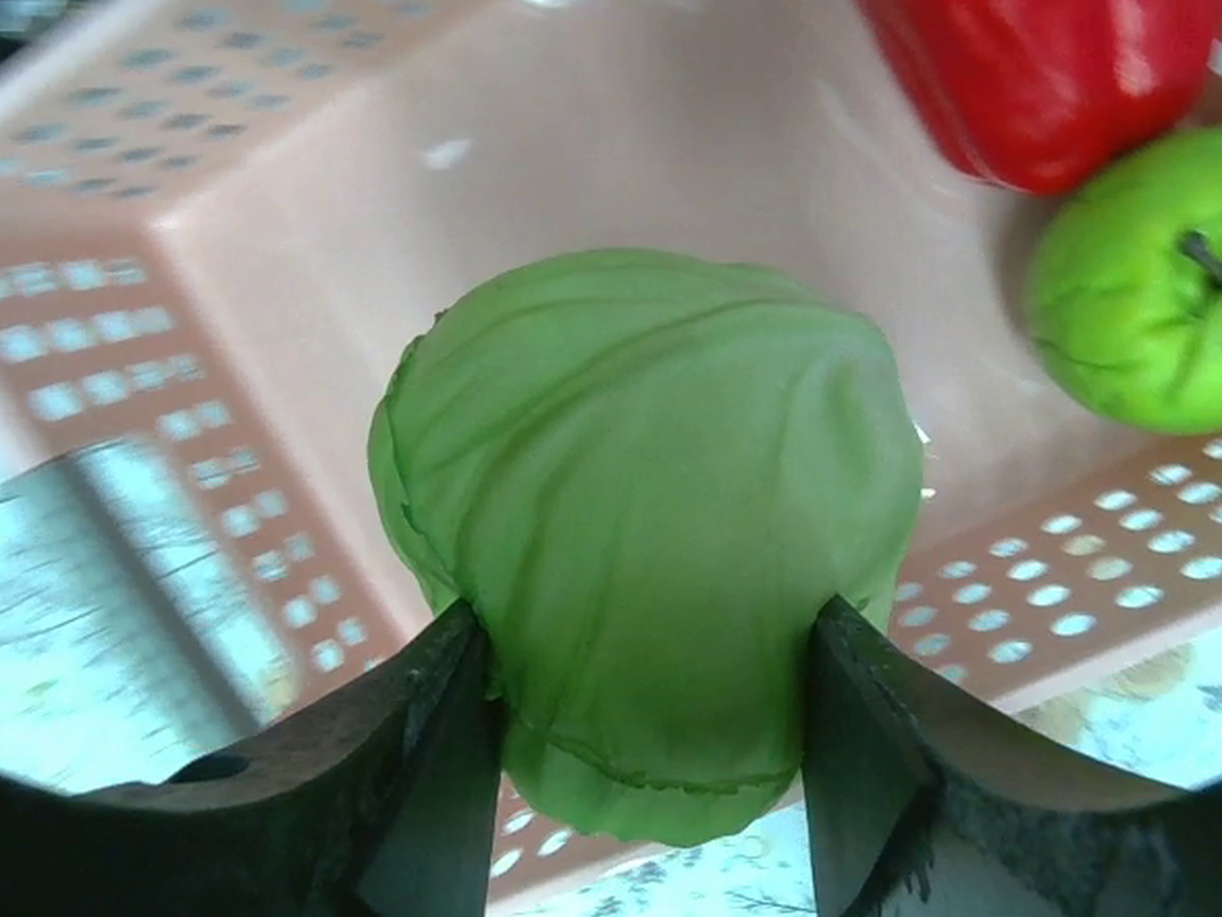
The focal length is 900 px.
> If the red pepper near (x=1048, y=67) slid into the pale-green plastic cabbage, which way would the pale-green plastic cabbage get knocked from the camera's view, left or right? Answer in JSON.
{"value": "left"}
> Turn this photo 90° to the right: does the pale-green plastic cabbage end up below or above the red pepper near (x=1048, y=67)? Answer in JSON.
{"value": "above"}
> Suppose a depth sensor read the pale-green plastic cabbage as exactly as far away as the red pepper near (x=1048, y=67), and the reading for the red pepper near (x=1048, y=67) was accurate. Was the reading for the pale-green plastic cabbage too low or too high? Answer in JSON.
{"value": "too high"}
